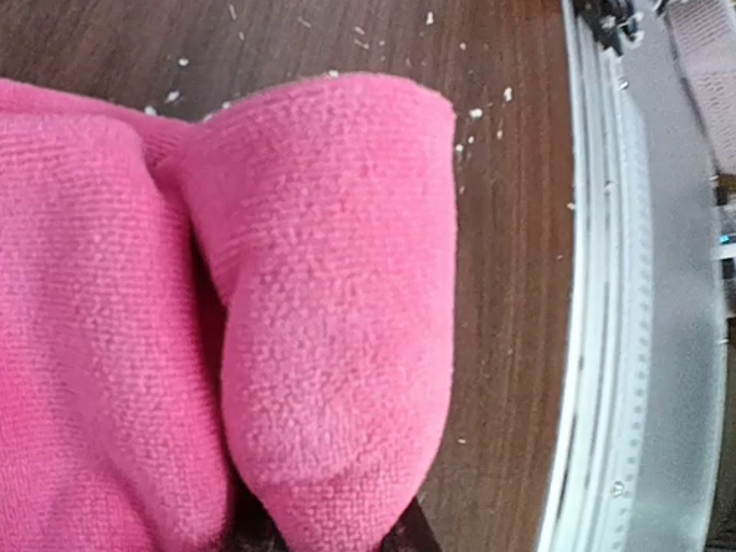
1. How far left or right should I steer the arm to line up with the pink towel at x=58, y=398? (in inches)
1.8 left
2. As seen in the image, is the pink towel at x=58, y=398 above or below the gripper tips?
above
